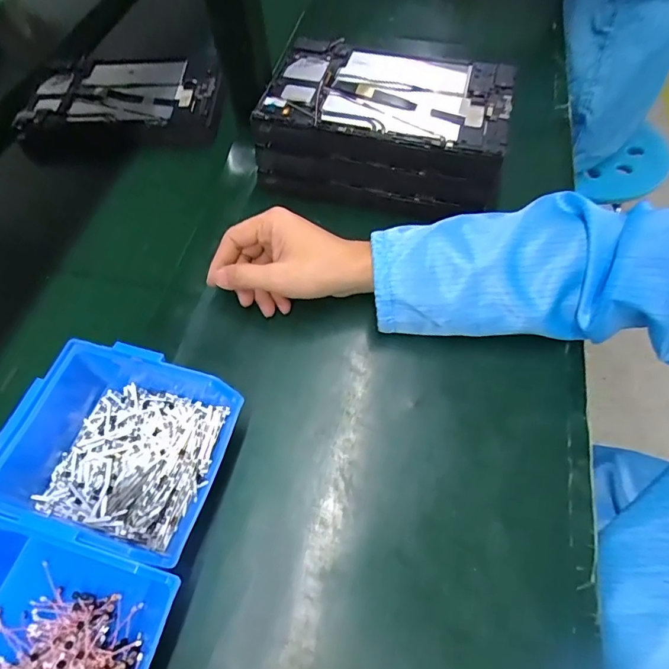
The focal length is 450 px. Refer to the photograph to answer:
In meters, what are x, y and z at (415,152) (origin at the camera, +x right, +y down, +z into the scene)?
(0.075, -0.169, 0.419)

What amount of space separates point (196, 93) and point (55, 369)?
1.373ft

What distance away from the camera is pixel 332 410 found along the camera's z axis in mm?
378

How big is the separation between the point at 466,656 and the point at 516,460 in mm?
138

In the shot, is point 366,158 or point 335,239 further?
point 366,158

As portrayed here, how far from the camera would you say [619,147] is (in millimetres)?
825

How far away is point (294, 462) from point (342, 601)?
0.334ft

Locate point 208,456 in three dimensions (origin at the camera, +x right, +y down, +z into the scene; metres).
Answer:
(-0.092, 0.089, 0.330)

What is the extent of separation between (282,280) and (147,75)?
44.3 centimetres

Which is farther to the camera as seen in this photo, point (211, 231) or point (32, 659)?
point (211, 231)

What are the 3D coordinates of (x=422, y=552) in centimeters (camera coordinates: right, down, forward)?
(6.3, 15.7, 32.4)

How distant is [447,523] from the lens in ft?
1.096

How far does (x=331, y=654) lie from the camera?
29.4 centimetres

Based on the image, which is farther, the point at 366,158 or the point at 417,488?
the point at 366,158

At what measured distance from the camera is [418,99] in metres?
0.449

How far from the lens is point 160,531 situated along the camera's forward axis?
310 millimetres

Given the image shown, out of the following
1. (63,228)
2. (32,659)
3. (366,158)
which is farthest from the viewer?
(63,228)

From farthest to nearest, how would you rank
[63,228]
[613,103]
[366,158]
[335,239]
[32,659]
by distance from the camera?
1. [63,228]
2. [613,103]
3. [366,158]
4. [335,239]
5. [32,659]

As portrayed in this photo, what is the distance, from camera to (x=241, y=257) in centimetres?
41.6

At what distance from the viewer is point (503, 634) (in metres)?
0.296

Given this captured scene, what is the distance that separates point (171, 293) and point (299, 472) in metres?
0.216

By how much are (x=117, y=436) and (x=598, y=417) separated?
106.5cm

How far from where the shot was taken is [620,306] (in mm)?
334
